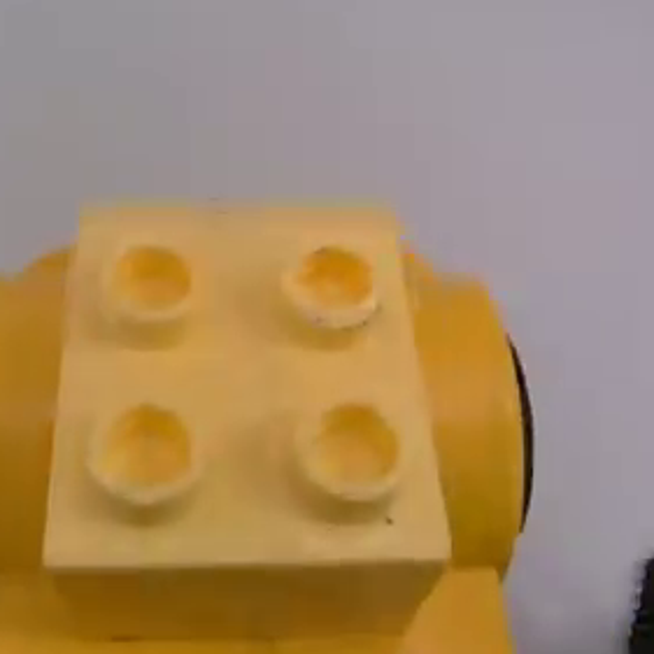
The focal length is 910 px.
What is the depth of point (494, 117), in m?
0.162
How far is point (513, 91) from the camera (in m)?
0.167
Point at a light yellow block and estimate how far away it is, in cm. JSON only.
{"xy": [245, 487], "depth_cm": 7.2}
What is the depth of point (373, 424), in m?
0.075
